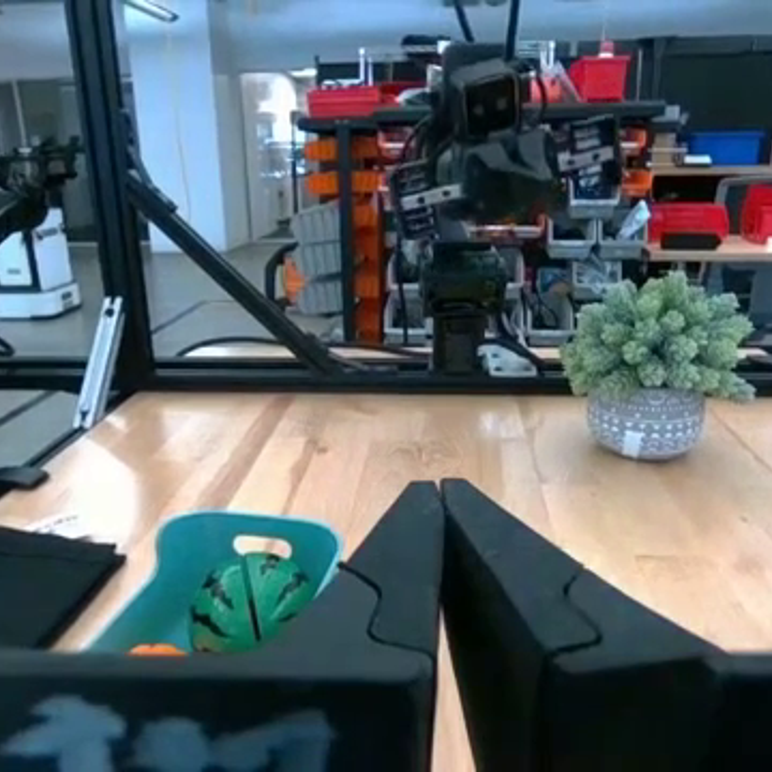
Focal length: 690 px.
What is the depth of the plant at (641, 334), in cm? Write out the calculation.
Actual span ≈ 12.7 cm
Edge pixels: (576, 333), (747, 336)
Apparent span = sqrt((747 - 576)^2 + (336 - 333)^2) = 171 px
Distance = focal length * actual span / apparent span = 690 * 12.7 / 171 = 51.2 cm
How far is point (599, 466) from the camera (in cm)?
55.7
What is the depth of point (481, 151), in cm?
51.4
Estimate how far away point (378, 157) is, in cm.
238.8
